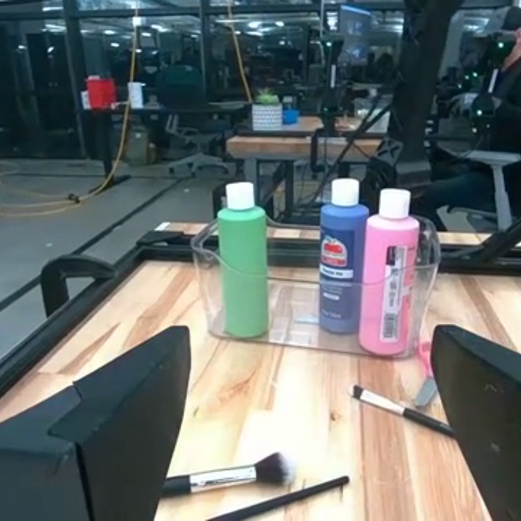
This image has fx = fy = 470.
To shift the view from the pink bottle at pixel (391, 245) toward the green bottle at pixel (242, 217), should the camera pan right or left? left
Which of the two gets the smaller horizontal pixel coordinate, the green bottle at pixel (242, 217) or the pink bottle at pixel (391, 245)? the green bottle
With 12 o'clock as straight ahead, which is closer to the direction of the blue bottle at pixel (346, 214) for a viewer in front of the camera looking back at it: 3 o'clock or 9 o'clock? 9 o'clock
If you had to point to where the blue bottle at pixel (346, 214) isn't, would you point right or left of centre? left
